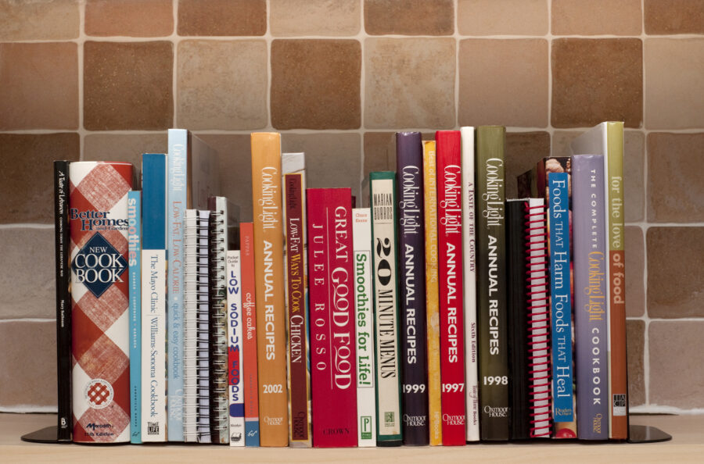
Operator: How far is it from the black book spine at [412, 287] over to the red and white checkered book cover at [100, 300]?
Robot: 285 millimetres
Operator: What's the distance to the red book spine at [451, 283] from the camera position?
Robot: 803 millimetres
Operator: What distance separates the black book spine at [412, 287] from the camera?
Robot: 803 millimetres
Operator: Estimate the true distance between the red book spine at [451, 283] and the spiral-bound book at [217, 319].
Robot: 215 millimetres
